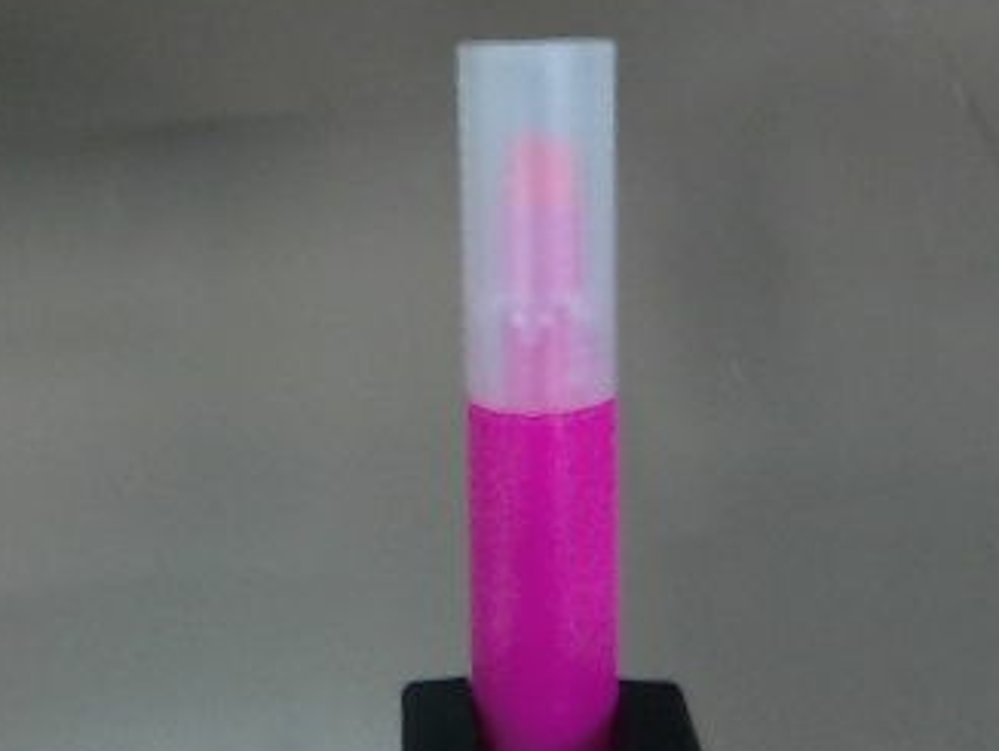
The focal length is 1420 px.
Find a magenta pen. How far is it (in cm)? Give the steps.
Position in the image: (534, 99)
Opposite edges: (470, 515), (614, 514)
Apparent size = √((614 - 470)² + (515 - 514)²) = 144 px
Actual size ≈ 1.4 cm
Depth = focal length · actual size / apparent size = 1420 · 1.4 / 144 = 13.8 cm
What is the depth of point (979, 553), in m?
0.206
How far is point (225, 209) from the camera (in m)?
0.201
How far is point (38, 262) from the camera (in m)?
0.208
